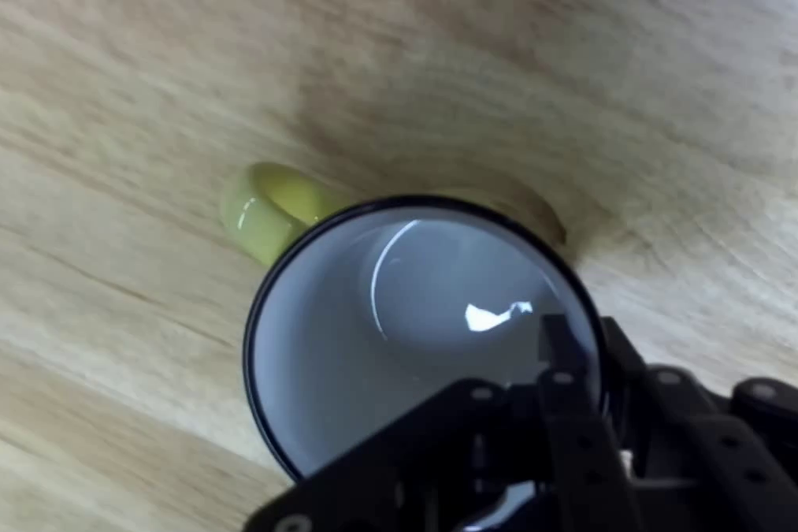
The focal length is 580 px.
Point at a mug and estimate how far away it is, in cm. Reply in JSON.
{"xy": [443, 275], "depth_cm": 20.9}
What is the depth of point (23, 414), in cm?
28.1
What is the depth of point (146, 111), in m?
0.227
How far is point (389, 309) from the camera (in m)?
0.213
